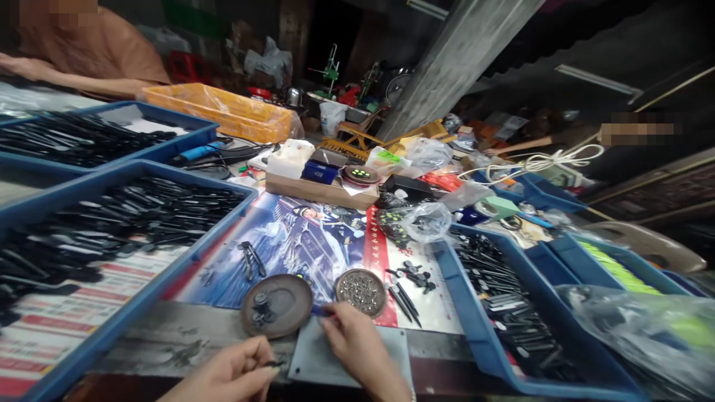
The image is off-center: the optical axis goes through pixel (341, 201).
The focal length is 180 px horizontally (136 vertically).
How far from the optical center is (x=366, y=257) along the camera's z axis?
0.458m

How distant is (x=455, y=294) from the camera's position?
1.402ft

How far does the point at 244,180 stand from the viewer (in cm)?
51.9

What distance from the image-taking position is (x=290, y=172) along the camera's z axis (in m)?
0.467

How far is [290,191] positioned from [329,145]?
3.730 ft

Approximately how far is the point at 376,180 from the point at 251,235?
0.392 m

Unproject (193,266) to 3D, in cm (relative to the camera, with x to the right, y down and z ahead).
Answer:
(-28.3, 16.6, 33.7)

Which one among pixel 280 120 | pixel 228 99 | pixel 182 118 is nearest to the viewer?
pixel 182 118

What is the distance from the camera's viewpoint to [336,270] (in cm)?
40.7

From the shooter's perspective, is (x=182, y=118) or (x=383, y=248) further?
(x=182, y=118)

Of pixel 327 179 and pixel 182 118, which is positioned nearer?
pixel 327 179

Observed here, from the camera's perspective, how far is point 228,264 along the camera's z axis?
35.4 cm

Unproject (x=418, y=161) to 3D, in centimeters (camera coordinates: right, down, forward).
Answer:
(38.6, -26.4, 88.5)

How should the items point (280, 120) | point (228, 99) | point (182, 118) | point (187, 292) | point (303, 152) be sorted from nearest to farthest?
1. point (187, 292)
2. point (303, 152)
3. point (182, 118)
4. point (280, 120)
5. point (228, 99)

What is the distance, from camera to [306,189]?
0.523 meters

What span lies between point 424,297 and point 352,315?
9.64 inches

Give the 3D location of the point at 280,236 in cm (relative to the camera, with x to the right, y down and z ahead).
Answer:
(-15.0, 11.6, 43.3)

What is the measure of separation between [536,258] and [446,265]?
54.0 centimetres

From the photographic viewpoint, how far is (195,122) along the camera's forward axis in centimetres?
64.2

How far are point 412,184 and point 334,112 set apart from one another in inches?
80.79

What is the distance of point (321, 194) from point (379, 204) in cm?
22.3

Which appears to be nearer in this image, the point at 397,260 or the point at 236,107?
the point at 397,260

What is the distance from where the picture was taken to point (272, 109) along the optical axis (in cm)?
92.6
